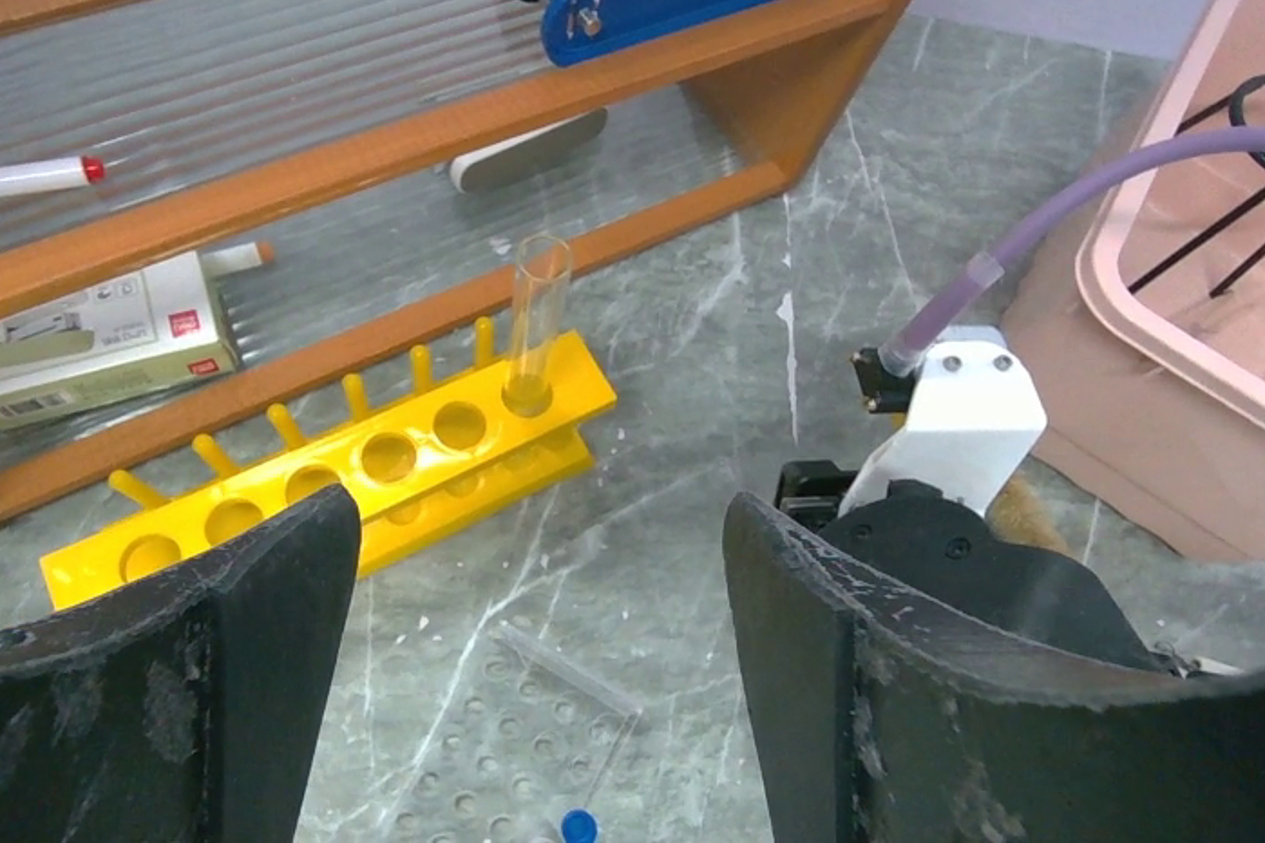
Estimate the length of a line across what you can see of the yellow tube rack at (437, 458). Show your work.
Real span: about 22.9 cm
Opposite edges: (52, 601), (602, 373)
Span in pixels = sqrt((602 - 52)^2 + (601 - 373)^2) = 595 px
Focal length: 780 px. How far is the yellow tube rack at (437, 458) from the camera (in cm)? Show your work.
Distance = focal length * real span / span in pixels = 780 * 22.9 / 595 = 30.0 cm
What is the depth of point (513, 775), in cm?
36.0
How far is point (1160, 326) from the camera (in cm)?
32.7
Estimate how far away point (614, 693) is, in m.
0.379
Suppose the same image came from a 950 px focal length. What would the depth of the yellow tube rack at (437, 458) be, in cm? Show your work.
Distance = focal length * real span / span in pixels = 950 * 22.9 / 595 = 36.6 cm
